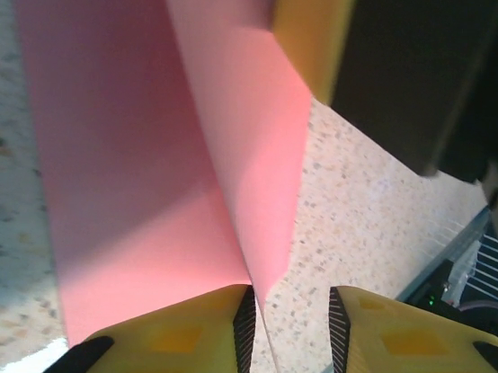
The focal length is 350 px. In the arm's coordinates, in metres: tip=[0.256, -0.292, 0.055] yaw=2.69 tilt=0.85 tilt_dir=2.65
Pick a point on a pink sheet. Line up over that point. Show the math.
Pink sheet: pixel (153, 213)
Going straight down, the gripper lands at: (198, 233)
Gap right in the picture ≈ -0.013 m
Gap up in the picture ≈ 0.014 m
Picture right, in the arm's axes = (cos(yaw), sin(yaw)) = (cos(2.69), sin(2.69)) = (-0.900, 0.436)
Picture up, in the arm's axes = (-sin(yaw), cos(yaw)) = (-0.436, -0.900)
Move = gap right × picture right + gap up × picture up = -0.013 × (-0.900, 0.436) + 0.014 × (-0.436, -0.900) = (0.006, -0.018) m
Target = tip + move = (0.256, -0.292) + (0.006, -0.018) = (0.262, -0.310) m
Distance to move = √(0.006² + (-0.018)²) = 0.019 m
Lined up before moving (within 0.02 m)? 0.019 < 0.02, so yes
